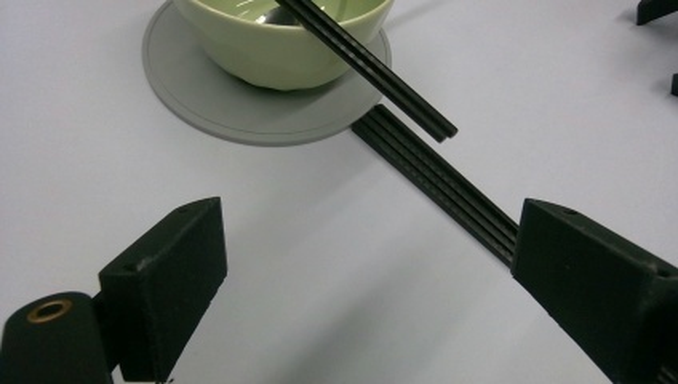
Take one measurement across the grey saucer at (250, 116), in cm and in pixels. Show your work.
Physical size ≈ 13.4 cm
Edges: (142, 49), (345, 127)
Size in pixels = √((345 - 142)² + (127 - 49)²) = 217 px
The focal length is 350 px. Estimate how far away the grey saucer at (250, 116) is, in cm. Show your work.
Depth = focal length · physical size / size in pixels = 350 · 13.4 / 217 = 21.6 cm
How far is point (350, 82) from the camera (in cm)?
21.9
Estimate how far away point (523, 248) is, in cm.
9.1
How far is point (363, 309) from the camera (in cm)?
16.2
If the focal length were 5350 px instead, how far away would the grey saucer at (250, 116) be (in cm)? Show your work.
Depth = focal length · physical size / size in pixels = 5350 · 13.4 / 217 = 330.4 cm
